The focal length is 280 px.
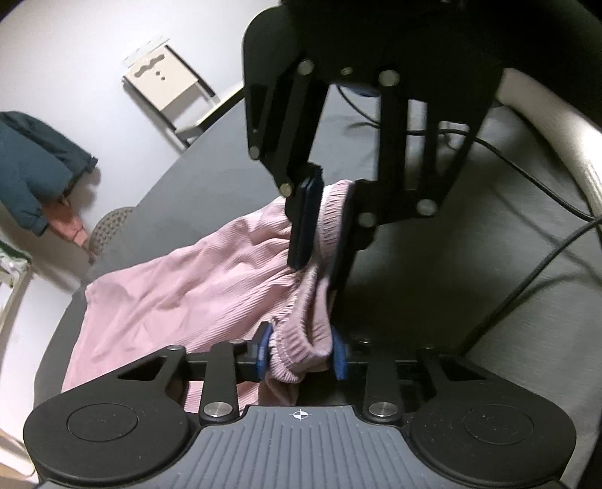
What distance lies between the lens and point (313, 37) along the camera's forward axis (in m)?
0.099

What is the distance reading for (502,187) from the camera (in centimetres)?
20.9

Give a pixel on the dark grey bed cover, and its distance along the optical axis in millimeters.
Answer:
[470,263], 191 millimeters

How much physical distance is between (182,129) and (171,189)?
1040 millimetres

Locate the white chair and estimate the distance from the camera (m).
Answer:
(166, 83), 1.346 m

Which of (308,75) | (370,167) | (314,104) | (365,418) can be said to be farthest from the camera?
(370,167)

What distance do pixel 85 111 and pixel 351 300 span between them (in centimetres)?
180.5

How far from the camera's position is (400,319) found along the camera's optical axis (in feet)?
0.639

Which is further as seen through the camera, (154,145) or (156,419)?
(154,145)

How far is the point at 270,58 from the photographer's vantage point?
11.7cm

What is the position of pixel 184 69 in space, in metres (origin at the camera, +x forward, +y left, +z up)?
(1.385, 0.746, 1.250)

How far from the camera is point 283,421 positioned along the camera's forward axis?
0.060 metres

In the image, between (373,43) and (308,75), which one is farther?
(308,75)

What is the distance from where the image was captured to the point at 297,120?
0.453 ft

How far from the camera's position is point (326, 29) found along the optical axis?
0.094 m

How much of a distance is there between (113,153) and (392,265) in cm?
177.0

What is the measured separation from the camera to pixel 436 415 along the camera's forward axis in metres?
0.056

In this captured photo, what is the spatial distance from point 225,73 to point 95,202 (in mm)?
1217

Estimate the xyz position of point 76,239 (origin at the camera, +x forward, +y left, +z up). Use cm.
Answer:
(106.1, 108.8, 12.1)
